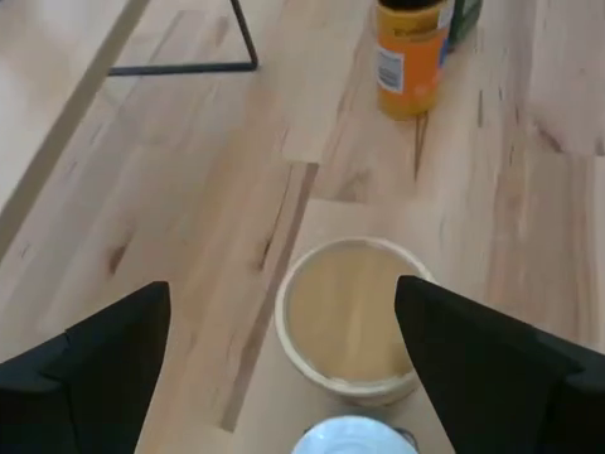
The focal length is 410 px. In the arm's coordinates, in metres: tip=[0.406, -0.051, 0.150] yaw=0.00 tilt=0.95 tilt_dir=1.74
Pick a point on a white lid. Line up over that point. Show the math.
White lid: at (351, 436)
Where the gripper would land: (302, 347)
Gap right in the picture ≈ 0.013 m
Gap up in the picture ≈ -0.028 m
Picture right, in the arm's axes = (cos(yaw), sin(yaw)) = (cos(0.00), sin(0.00)) = (1.000, 0.000)
Picture up, in the arm's axes = (-sin(yaw), cos(yaw)) = (0.000, 1.000)
Move = gap right * picture right + gap up * picture up = 0.013 * (1.000, 0.000) + (-0.028) * (0.000, 1.000) = (0.013, -0.028) m
Target = tip + move = (0.406, -0.051) + (0.013, -0.028) = (0.419, -0.079) m
Distance to move = sqrt(0.013^2 + (-0.028)^2) = 0.031 m
Lined up already (within 0.02 m)? 0.031 >= 0.02, so no
